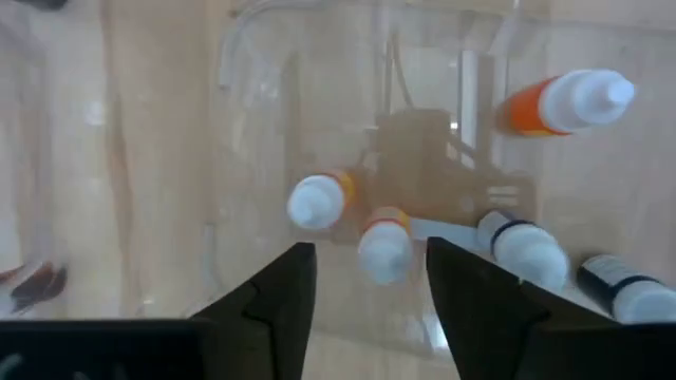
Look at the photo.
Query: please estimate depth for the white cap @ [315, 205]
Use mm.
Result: 121 mm from the camera.
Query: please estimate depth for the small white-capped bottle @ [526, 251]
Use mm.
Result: 104 mm from the camera.
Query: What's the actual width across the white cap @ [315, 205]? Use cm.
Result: Probably around 2.0 cm.
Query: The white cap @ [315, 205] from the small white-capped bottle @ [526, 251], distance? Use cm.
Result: Somewhere around 7.0 cm.
